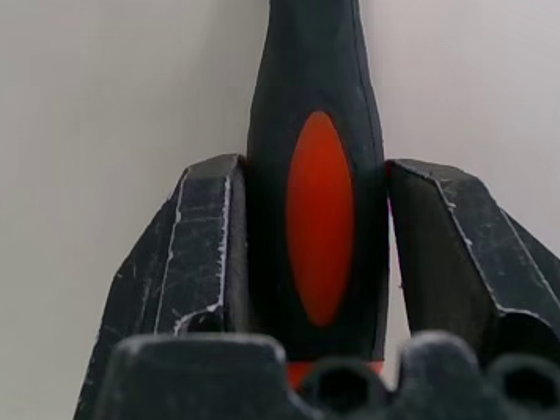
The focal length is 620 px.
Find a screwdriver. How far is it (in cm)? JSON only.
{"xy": [318, 252], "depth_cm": 9.1}
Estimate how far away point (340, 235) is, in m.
0.09
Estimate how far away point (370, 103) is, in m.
0.10
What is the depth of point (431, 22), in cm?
12.6
